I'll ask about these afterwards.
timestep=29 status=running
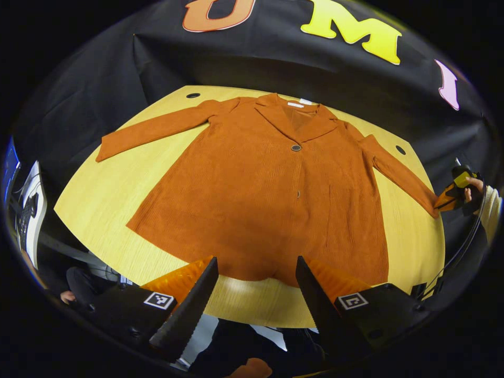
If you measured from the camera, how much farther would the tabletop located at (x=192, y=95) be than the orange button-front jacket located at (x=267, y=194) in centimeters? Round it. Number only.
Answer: 25
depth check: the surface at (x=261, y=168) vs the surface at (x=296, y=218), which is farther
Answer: surface at (x=261, y=168)
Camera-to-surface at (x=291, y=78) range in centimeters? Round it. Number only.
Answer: 45
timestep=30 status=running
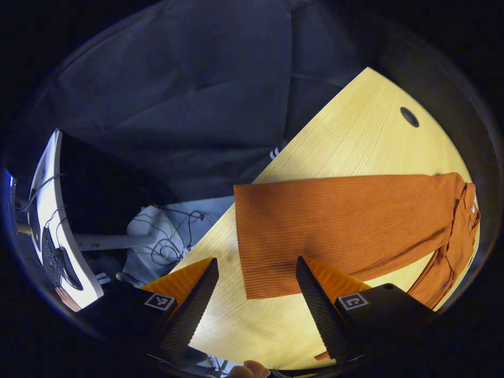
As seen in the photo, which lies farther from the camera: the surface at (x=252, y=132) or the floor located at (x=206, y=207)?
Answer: floor located at (x=206, y=207)
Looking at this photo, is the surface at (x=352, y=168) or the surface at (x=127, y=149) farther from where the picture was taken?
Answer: surface at (x=127, y=149)
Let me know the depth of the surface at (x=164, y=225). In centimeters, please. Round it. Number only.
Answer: 85
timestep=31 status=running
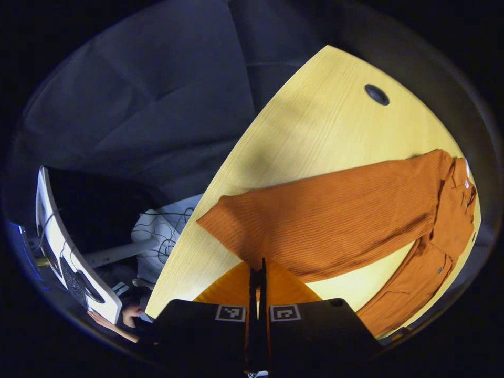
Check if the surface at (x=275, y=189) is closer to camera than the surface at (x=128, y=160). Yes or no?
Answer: Yes.
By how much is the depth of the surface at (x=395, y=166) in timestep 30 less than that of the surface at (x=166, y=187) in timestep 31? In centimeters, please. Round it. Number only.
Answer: 69
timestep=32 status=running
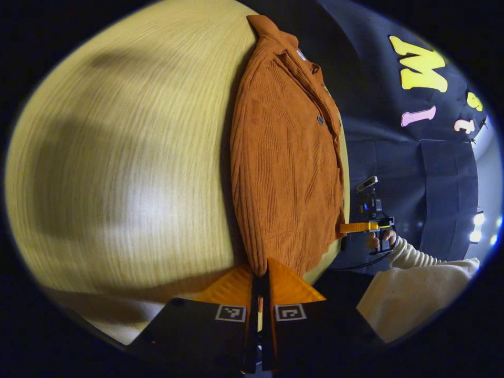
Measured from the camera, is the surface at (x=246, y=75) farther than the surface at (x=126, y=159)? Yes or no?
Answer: Yes.
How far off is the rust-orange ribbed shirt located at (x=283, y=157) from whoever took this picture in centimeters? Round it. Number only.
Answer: 17
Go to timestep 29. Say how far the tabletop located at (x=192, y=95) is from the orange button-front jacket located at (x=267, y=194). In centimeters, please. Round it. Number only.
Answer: 56
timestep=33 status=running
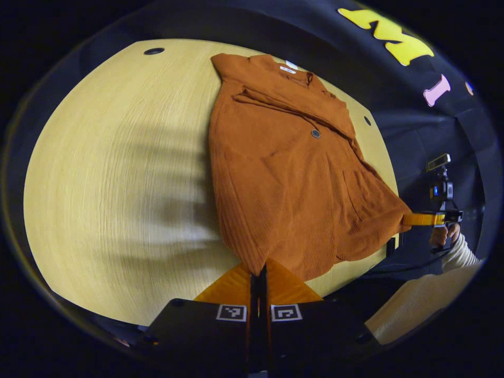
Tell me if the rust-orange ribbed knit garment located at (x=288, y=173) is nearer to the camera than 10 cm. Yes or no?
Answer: No.
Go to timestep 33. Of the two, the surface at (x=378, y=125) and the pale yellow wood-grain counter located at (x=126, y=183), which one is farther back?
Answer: surface at (x=378, y=125)
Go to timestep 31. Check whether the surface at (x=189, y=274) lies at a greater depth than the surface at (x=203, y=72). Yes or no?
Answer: No.
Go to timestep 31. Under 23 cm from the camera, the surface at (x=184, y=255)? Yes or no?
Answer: Yes.
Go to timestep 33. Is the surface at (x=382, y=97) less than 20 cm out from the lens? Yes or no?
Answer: No.
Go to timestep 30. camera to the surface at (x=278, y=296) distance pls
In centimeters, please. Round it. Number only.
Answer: 13
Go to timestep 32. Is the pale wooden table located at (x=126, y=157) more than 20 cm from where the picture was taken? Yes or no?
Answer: No.
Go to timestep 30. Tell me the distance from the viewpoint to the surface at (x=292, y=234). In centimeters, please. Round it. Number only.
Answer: 14
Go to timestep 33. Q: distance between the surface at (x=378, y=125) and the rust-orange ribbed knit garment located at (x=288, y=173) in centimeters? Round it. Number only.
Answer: 81
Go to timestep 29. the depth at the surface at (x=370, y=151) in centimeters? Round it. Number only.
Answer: 37
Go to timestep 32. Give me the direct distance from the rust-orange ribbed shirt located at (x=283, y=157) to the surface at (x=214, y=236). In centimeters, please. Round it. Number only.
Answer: 11
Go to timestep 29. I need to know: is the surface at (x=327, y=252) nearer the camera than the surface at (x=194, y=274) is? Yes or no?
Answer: No.
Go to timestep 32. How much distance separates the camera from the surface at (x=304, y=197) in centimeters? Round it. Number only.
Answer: 20
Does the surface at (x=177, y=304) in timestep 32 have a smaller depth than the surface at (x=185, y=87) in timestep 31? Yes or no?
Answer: Yes.
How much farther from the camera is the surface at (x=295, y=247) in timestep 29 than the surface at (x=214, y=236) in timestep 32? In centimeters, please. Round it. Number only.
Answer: 12
